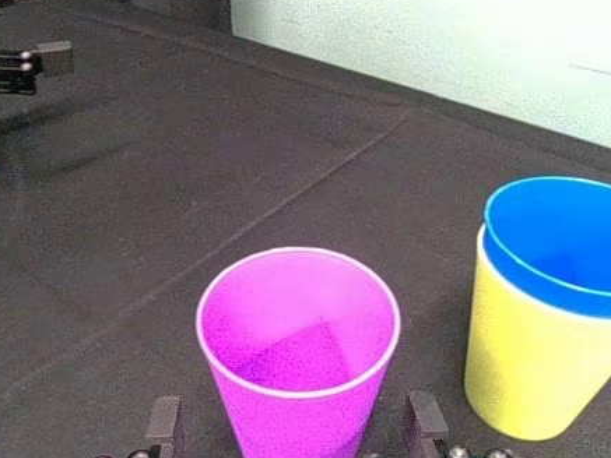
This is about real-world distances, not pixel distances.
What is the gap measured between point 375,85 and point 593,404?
0.334 metres

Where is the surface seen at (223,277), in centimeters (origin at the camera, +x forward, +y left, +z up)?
(18.9, 2.9, -1.7)

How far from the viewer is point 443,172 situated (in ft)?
1.287

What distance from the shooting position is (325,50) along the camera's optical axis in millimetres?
896

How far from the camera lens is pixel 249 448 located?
192 mm

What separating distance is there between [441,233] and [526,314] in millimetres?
157

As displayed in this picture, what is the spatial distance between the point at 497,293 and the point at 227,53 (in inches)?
17.96

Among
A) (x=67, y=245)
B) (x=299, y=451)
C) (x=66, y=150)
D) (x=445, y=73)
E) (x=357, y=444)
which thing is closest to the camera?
(x=299, y=451)

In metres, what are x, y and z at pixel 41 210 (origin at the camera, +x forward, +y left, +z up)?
(0.357, 0.178, 0.013)

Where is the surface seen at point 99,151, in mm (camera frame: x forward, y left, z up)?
(417, 160, 61)

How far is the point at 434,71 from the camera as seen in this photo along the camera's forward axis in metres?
0.781

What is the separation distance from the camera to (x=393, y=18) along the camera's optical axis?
30.88 inches

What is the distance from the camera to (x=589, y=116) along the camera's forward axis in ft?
2.206

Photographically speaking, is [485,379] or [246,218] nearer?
[485,379]

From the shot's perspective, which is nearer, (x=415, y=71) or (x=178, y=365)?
(x=178, y=365)

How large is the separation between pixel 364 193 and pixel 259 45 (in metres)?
0.291

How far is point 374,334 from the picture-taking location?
19.6 cm

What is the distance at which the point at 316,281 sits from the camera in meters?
0.205

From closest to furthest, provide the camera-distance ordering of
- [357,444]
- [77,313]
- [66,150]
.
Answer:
[357,444] → [77,313] → [66,150]

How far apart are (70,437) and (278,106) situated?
32.4cm

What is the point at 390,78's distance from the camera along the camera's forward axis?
0.835 metres

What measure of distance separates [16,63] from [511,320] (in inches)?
11.09

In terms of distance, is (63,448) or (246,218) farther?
(246,218)
